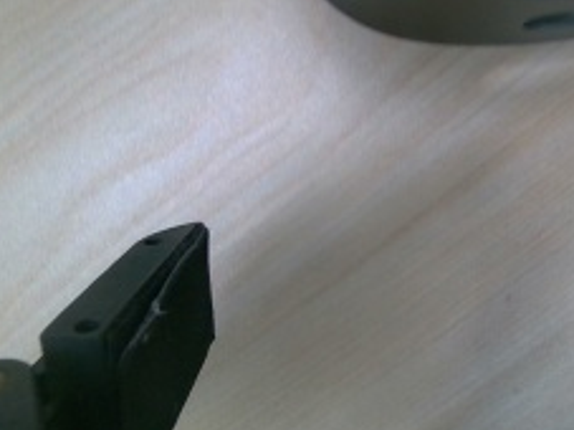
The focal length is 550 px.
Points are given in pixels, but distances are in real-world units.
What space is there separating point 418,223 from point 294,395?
0.054 meters

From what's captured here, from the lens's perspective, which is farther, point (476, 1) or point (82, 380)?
point (476, 1)

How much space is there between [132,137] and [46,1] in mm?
37

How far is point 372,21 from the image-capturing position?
12.9 cm

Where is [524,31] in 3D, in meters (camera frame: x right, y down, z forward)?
(0.054, -0.041, 0.118)

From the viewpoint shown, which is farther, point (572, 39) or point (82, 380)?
point (572, 39)

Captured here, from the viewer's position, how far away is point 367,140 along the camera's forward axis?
0.442ft

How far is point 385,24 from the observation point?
127 mm

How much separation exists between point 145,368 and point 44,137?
0.083 metres

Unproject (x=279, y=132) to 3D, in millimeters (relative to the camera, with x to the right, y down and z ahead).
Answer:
(-1, -20, 136)

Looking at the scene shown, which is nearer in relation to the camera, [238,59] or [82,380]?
[82,380]

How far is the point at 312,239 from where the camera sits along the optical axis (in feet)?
0.450

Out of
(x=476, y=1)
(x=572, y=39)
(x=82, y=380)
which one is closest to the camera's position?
(x=82, y=380)

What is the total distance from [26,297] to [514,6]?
128 millimetres

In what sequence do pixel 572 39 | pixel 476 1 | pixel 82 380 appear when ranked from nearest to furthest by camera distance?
pixel 82 380, pixel 476 1, pixel 572 39

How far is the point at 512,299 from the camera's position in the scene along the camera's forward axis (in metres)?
0.136

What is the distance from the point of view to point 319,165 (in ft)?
0.446

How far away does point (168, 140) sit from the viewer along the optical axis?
0.450ft

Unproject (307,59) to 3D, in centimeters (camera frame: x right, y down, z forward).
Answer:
(0.5, -3.8, 13.4)

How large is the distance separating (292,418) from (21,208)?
8.4cm

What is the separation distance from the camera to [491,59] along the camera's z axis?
0.132m

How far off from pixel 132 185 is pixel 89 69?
2.9 cm

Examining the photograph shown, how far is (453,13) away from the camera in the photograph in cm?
10.9
